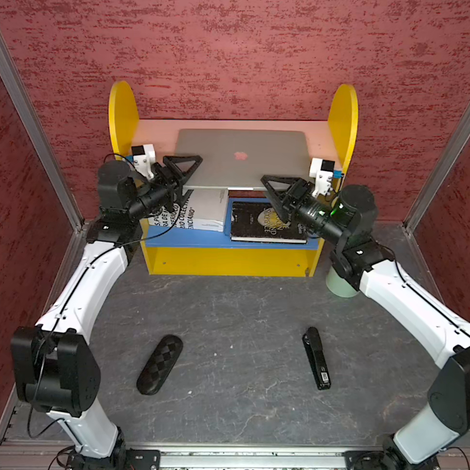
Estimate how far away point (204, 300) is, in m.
1.04
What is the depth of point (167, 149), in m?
0.81
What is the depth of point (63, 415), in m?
0.51
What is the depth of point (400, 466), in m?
0.66
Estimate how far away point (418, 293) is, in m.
0.53
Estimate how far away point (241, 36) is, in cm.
80.2
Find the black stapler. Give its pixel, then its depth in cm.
(312, 338), 90.1 cm
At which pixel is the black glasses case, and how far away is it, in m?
(162, 361), 0.875 m
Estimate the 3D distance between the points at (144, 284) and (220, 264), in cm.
24.0
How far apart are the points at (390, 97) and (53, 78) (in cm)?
87.3
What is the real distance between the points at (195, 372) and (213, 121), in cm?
67.6
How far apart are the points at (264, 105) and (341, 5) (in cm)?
27.0
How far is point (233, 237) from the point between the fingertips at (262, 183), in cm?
28.3
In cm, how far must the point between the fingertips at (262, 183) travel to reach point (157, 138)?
30.5
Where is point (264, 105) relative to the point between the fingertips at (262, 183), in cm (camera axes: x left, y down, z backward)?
-2.6, -25.3, -21.4
